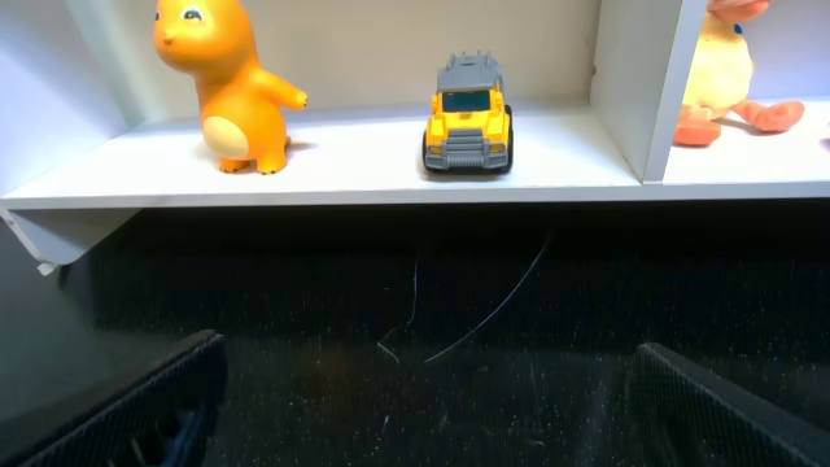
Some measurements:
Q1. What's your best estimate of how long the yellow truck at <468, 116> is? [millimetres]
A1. Roughly 81 millimetres at its longest.

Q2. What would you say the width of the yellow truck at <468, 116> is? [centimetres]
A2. Approximately 5.4 centimetres.

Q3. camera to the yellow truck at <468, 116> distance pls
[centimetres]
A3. I'd estimate 28.6 centimetres.

